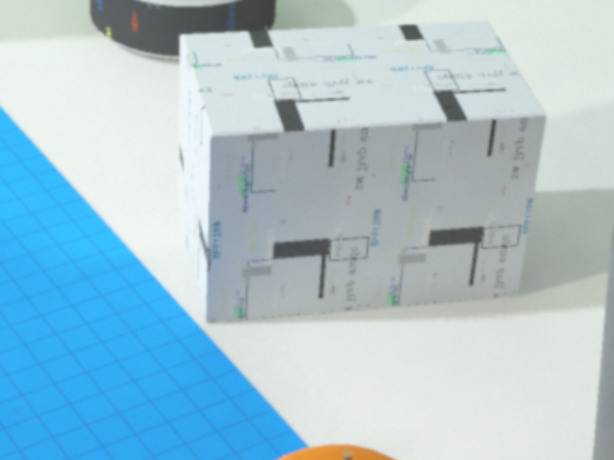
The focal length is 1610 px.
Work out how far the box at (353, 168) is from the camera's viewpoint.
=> In this image, the depth of the box at (353, 168) is roughly 0.538 m.
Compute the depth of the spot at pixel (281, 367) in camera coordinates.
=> From the viewpoint of this photo, the spot at pixel (281, 367) is 0.548 m away.
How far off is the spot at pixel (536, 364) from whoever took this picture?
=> The depth of the spot at pixel (536, 364) is 0.556 m.
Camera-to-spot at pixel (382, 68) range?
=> The camera's distance to the spot at pixel (382, 68) comes out to 0.560 m.
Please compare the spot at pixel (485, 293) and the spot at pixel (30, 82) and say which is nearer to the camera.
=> The spot at pixel (485, 293) and the spot at pixel (30, 82) differ in depth, and the closer of them is the spot at pixel (485, 293).
